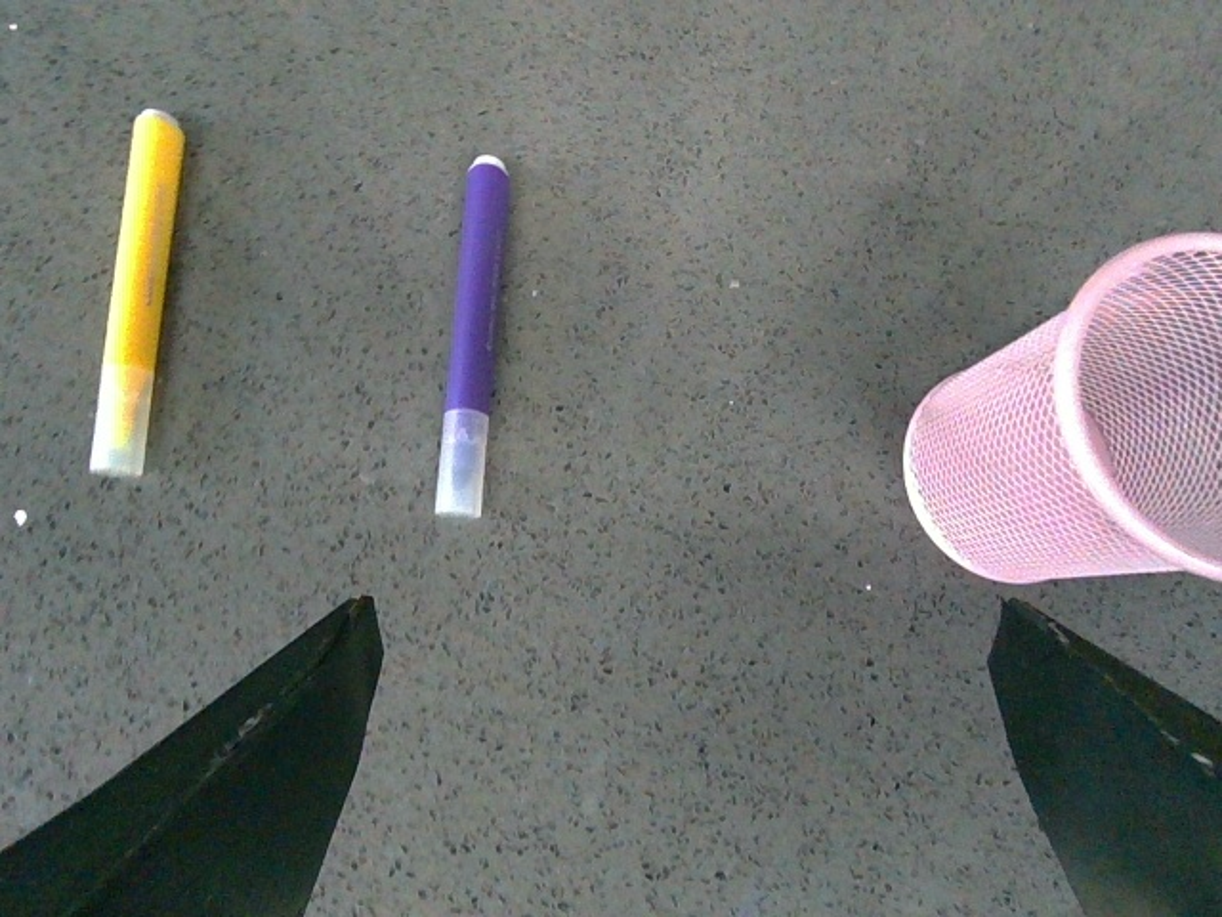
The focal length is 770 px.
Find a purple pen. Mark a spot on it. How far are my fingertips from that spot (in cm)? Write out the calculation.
Where the fingertips would meet: at (677, 630), depth ~ 10.2 cm
Purple pen: at (485, 218), depth ~ 27.0 cm
Forward = object depth - fingertip depth = 27.0 - 10.2 = 16.8 cm
Right of the fingertips ~ -5.3 cm
Down from the fingertips ~ -11.1 cm
Total distance = sqrt(forward**2 + right**2 + down**2) = sqrt(16.8**2 + (-5.3)**2 + (-11.1)**2) = 20.8 cm
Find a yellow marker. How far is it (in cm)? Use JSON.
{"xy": [155, 170], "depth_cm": 26.3}
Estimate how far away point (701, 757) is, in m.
0.244
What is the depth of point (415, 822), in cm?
23.4
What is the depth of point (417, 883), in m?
0.230
